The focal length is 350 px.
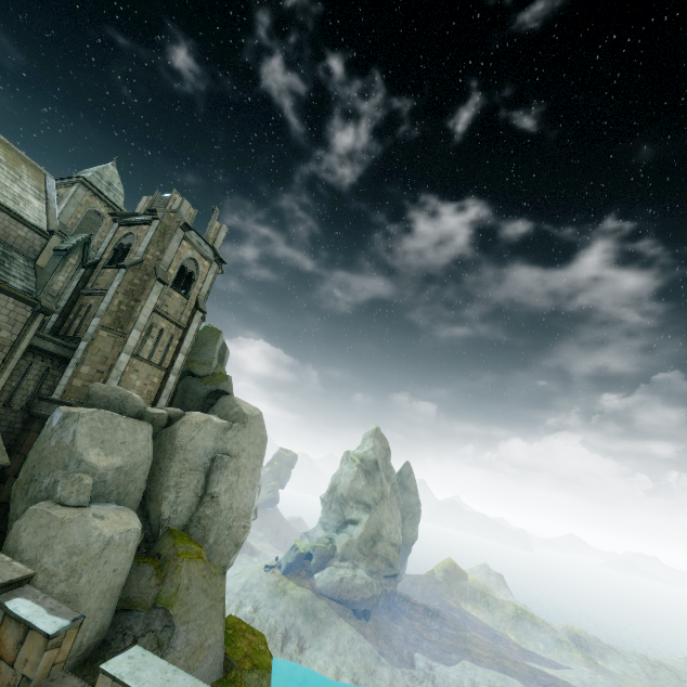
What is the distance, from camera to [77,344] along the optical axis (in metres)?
22.1

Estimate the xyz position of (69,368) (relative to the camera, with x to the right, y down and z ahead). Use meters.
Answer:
(-16.28, 1.53, 20.62)

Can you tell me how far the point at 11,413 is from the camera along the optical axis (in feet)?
62.5

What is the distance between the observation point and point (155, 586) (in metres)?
16.8

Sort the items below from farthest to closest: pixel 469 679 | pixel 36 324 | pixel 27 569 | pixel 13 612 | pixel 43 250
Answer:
1. pixel 469 679
2. pixel 43 250
3. pixel 36 324
4. pixel 27 569
5. pixel 13 612

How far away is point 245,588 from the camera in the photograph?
50806 millimetres

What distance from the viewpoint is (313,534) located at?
62305 mm

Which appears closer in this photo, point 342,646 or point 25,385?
point 25,385

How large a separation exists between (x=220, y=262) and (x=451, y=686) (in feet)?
186

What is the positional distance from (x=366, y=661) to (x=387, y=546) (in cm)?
1653

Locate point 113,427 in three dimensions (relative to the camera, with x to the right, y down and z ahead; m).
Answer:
(-12.44, 4.54, 18.73)

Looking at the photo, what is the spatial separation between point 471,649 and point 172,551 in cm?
5320

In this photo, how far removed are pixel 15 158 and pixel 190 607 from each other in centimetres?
3071

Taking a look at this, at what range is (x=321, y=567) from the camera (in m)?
55.1

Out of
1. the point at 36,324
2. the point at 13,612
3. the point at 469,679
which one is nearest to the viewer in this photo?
the point at 13,612

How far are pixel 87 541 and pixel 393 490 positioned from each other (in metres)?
62.3

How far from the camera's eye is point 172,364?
25.5 meters

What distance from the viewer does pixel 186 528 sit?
20806mm

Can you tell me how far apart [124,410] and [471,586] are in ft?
265

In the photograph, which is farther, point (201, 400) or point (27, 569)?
point (201, 400)

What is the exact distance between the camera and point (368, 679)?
42074 millimetres

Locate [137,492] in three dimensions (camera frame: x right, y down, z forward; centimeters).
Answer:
(-1123, 811, 1888)

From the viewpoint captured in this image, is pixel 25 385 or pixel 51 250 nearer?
pixel 25 385
